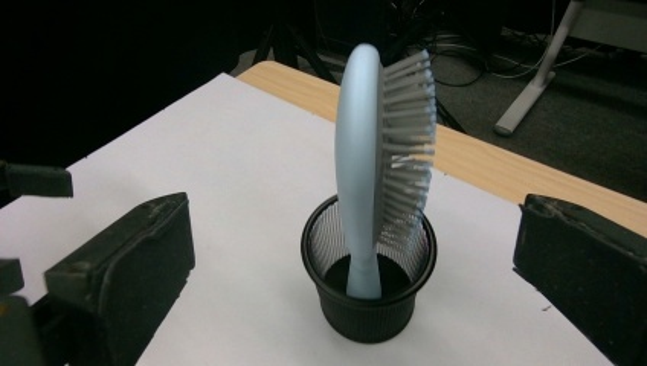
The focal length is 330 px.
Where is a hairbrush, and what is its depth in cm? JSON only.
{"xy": [374, 153], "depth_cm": 13.0}
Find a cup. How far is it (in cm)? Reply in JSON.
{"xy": [366, 322], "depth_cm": 22.9}
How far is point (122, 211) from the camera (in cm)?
38.3
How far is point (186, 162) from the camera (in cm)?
42.8
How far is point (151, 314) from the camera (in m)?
0.067
